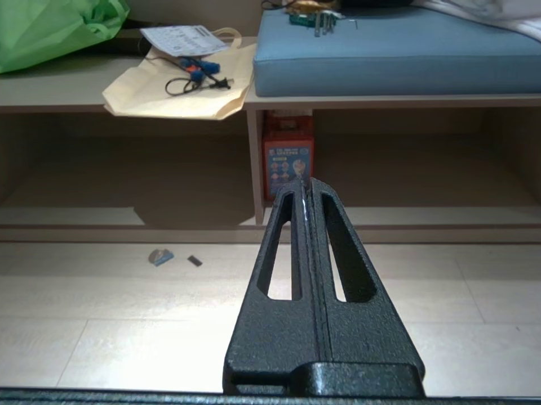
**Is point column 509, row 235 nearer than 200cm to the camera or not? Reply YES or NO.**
YES.

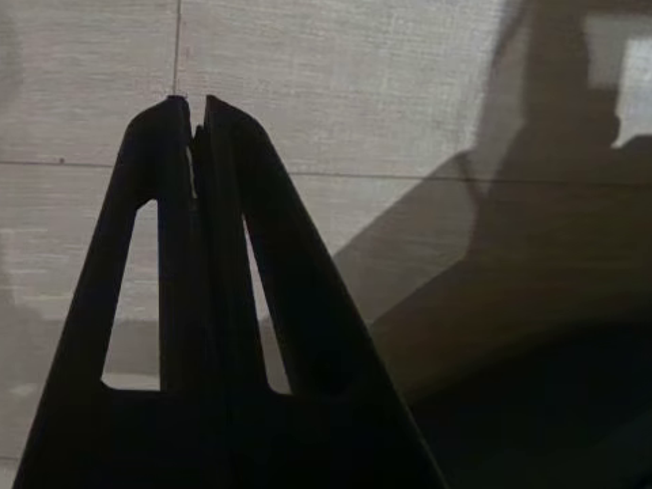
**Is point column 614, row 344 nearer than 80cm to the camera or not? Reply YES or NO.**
YES.

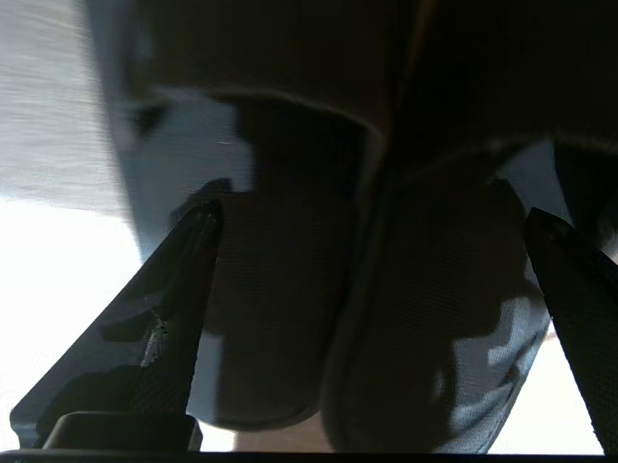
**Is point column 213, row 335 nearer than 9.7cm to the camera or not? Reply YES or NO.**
NO.

